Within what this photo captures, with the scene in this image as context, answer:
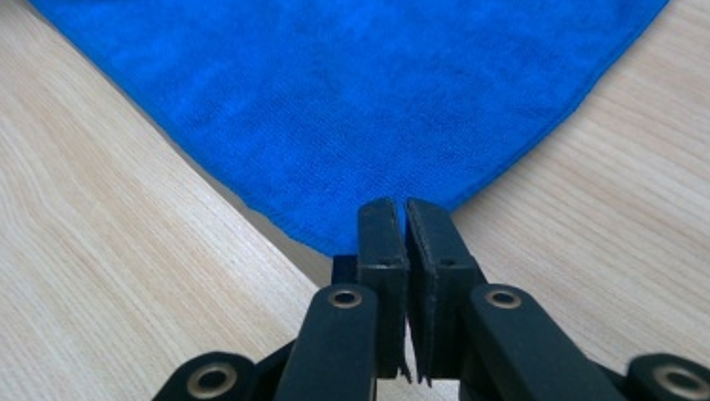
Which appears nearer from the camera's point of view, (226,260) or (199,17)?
(226,260)

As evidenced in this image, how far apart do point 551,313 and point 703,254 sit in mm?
65

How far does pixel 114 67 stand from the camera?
214 millimetres

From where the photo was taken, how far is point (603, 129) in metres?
0.18

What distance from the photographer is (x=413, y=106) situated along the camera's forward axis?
0.19m

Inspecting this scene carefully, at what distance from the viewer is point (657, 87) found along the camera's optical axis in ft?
0.63

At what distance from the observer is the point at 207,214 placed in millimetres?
170

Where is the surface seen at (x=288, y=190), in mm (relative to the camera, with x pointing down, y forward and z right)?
(-4, 173, -28)

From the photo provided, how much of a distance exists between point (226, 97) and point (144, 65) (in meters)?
0.05

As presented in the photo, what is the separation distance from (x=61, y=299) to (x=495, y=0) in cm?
25.2

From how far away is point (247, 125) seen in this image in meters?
0.19

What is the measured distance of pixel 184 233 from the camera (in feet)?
0.55

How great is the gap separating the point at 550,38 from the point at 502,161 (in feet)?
0.28

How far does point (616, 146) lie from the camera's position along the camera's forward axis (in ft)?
0.58

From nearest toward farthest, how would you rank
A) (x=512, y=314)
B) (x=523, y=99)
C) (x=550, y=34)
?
(x=512, y=314)
(x=523, y=99)
(x=550, y=34)

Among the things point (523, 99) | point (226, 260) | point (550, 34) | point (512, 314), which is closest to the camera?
point (512, 314)

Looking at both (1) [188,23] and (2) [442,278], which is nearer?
(2) [442,278]

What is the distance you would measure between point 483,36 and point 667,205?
0.12m

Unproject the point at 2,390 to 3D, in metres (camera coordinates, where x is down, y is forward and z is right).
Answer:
(0.065, 0.141, -0.120)

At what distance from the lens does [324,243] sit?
16.0 cm

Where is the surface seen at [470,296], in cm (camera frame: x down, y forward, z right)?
(1.6, 6.9, 2.0)

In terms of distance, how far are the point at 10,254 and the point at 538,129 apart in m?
0.23

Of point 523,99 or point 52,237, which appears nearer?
point 52,237
